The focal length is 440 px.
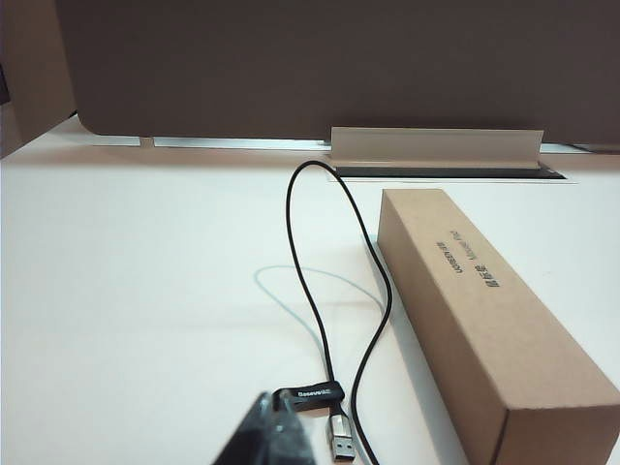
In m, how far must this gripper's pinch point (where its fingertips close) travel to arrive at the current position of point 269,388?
0.221

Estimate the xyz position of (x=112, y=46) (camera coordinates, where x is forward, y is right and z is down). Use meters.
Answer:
(0.667, -0.310, -0.283)

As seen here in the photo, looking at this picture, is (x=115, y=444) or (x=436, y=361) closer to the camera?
(x=115, y=444)

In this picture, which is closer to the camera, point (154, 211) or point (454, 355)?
point (454, 355)

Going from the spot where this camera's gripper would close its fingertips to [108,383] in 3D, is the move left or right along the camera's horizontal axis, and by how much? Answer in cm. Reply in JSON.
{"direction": "left", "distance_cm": 13.5}

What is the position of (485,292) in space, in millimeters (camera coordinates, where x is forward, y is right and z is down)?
(303, 115, 40)

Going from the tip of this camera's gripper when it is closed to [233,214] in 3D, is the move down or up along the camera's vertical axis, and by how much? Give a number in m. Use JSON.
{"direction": "up", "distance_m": 0.062}

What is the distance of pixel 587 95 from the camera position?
0.753 metres

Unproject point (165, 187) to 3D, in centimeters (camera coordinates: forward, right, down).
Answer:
(60.9, -21.1, -6.4)

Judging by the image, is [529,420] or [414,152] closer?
[529,420]

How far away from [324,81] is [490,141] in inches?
11.93

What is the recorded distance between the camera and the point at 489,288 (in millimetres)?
306

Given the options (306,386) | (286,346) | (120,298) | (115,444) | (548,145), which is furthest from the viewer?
(548,145)

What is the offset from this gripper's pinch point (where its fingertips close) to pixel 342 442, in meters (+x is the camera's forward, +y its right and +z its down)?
(0.169, 0.024, 0.087)

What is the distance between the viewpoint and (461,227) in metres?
0.390

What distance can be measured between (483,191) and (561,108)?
0.849ft

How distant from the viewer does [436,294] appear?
0.311m

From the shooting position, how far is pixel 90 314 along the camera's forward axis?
0.367m

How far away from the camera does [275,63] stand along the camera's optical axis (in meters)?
0.691

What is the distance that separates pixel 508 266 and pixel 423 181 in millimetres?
362

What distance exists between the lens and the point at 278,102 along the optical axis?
0.725 meters

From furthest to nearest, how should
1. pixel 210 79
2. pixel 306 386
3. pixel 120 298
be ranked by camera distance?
pixel 210 79 > pixel 120 298 > pixel 306 386

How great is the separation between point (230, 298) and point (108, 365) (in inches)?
4.34

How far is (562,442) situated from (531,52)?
2.159 feet

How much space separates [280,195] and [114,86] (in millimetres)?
338

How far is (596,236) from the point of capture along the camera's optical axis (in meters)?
0.533

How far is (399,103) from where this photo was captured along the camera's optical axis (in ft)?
2.419
